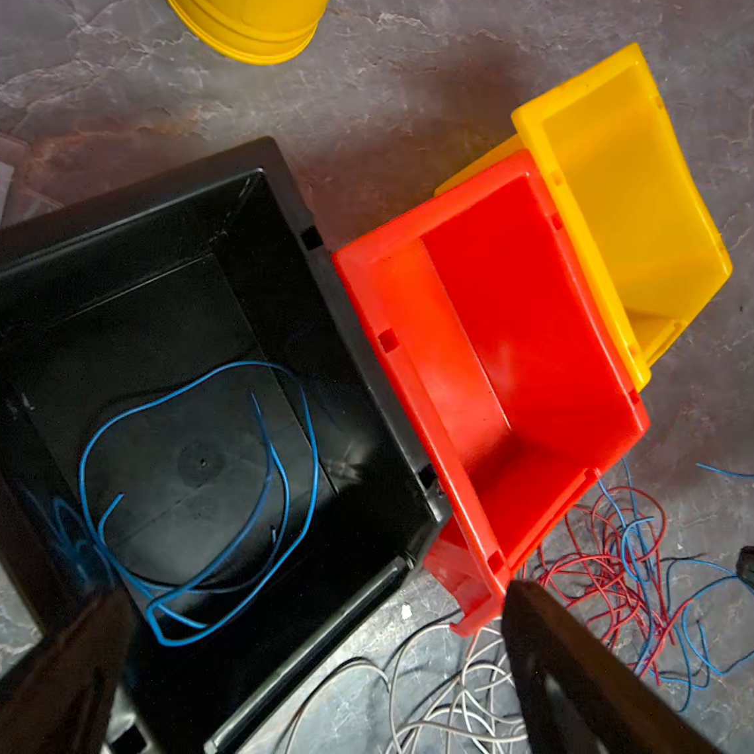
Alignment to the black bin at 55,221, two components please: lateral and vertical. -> left: 70 millimetres / up: 63 millimetres
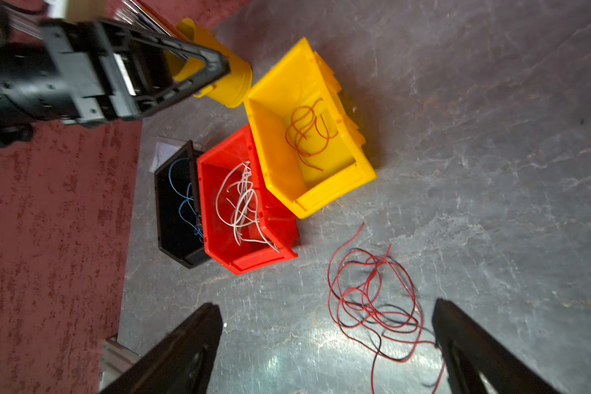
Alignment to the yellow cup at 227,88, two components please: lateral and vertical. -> left: 177 millimetres / up: 48 millimetres
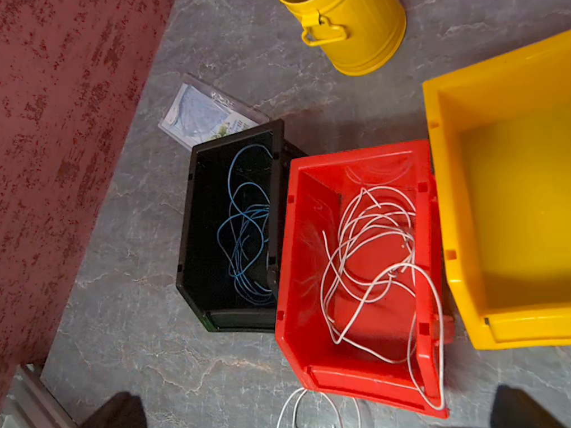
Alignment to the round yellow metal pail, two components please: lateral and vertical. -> right: 33 millimetres / up: 69 millimetres
